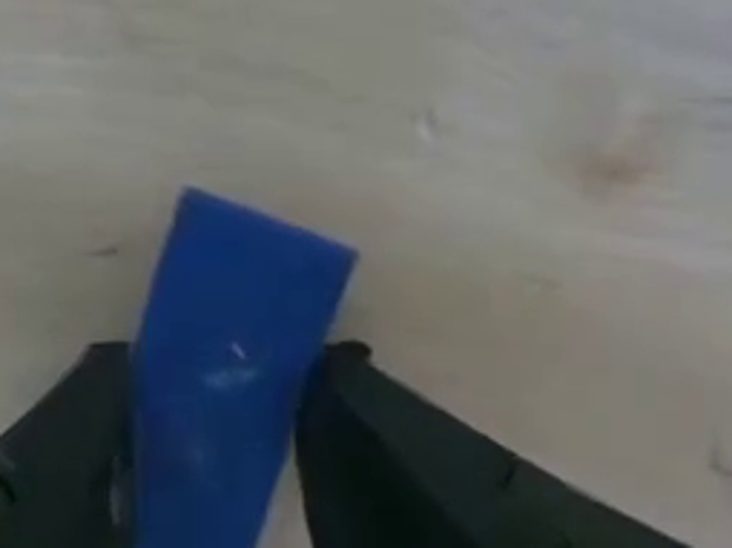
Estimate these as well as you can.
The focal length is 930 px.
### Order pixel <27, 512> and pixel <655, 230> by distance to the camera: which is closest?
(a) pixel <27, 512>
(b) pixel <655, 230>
(a) pixel <27, 512>

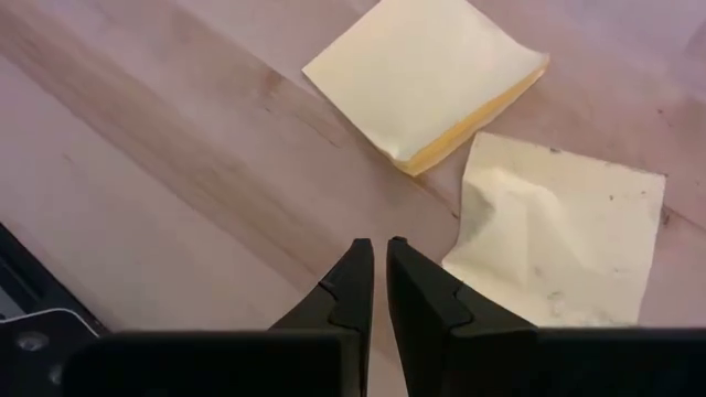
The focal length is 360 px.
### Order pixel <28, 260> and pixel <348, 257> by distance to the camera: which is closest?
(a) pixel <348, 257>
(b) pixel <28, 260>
(a) pixel <348, 257>

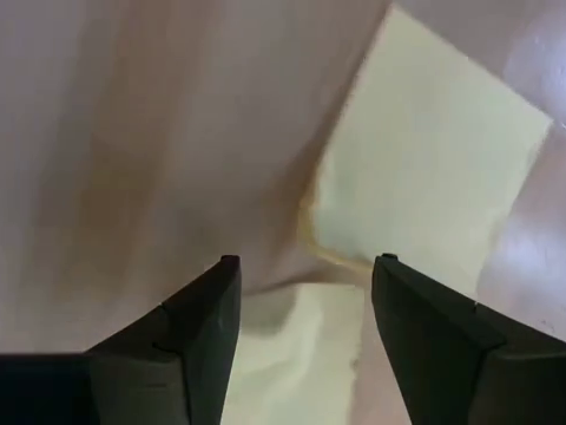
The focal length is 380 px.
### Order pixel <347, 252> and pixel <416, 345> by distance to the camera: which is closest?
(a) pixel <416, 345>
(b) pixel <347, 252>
(a) pixel <416, 345>

